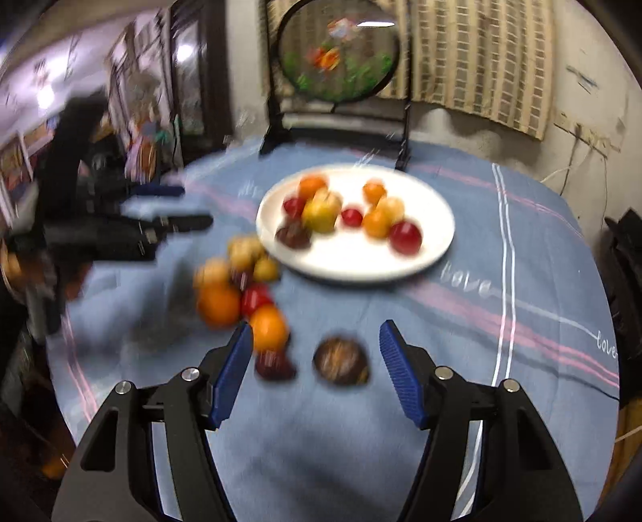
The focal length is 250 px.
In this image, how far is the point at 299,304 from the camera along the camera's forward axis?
0.796ft

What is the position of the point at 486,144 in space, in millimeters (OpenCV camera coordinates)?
(737, -513, 798)

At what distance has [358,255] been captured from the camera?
0.925ft

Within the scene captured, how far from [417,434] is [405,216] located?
0.277 m

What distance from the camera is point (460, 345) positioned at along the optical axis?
18.9 centimetres

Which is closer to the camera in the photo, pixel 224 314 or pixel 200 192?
pixel 224 314

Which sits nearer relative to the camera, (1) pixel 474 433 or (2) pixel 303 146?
(1) pixel 474 433

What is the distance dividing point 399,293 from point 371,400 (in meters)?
0.113

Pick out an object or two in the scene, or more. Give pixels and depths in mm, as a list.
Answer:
- dark brown mottled fruit (341, 361): 174 mm

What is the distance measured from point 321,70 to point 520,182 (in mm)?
523

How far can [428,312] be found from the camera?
22.0 cm

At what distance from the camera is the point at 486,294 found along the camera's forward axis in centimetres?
22.4

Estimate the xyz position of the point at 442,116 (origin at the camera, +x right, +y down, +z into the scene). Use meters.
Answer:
(0.549, -0.639, 0.845)

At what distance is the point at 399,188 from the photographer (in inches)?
14.30

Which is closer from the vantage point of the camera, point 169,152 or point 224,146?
point 224,146

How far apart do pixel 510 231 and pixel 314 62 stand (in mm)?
519

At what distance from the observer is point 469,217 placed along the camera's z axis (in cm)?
32.4

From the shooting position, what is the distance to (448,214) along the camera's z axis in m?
0.286
